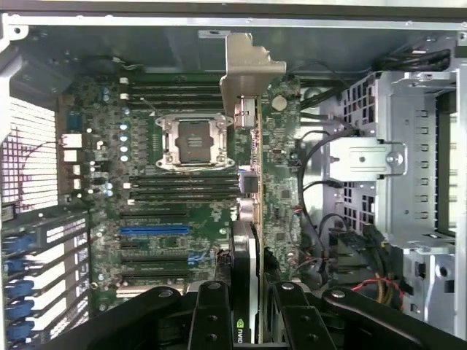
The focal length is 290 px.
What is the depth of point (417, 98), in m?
0.31
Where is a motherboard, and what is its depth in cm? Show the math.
Pixel: (163, 180)
Opposite edges: (73, 193), (296, 191)
Size in pixels = sqrt((296 - 73)**2 + (193 - 191)**2) = 223 px
Actual size ~ 29.3 cm
Depth = focal length * actual size / size in pixels = 290 * 29.3 / 223 = 38.1 cm
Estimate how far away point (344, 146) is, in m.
0.31
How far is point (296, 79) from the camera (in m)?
0.39
